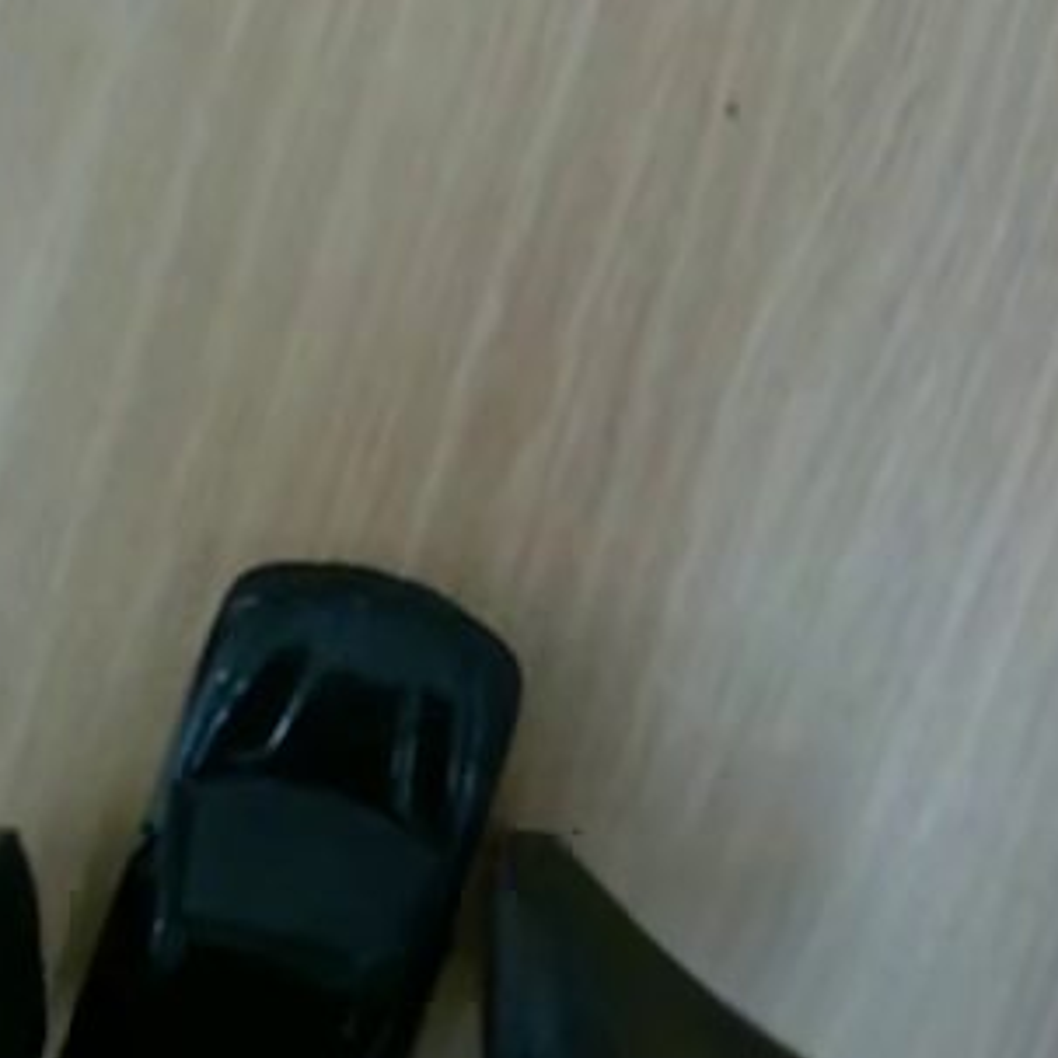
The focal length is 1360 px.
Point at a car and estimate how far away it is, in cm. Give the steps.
Pixel: (309, 794)
Endpoints: (115, 892), (429, 1001)
Span in pixels = √((429 − 115)² + (1001 − 892)²) = 332 px
Actual span ≈ 2.8 cm
Depth = focal length × actual span ÷ span in pixels = 1360 × 2.8 ÷ 332 = 11.5 cm
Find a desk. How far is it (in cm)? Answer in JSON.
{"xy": [895, 186], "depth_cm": 12.7}
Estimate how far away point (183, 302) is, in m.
0.126
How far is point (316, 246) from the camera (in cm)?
12.6
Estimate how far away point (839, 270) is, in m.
0.127
